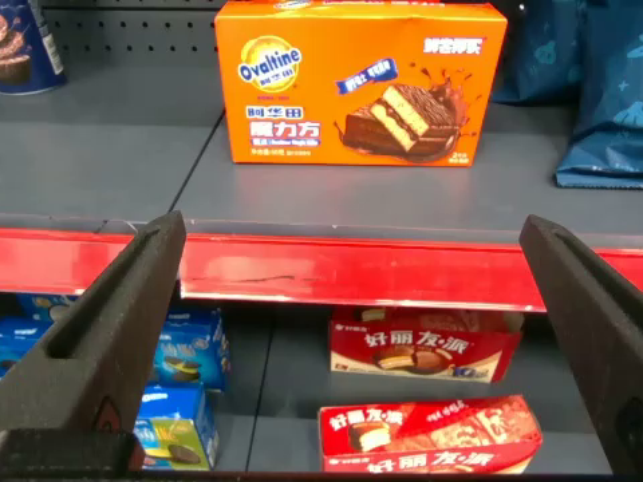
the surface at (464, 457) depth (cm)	47
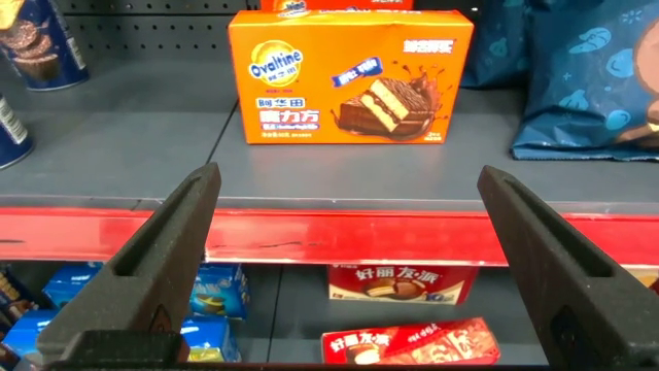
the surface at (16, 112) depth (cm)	35
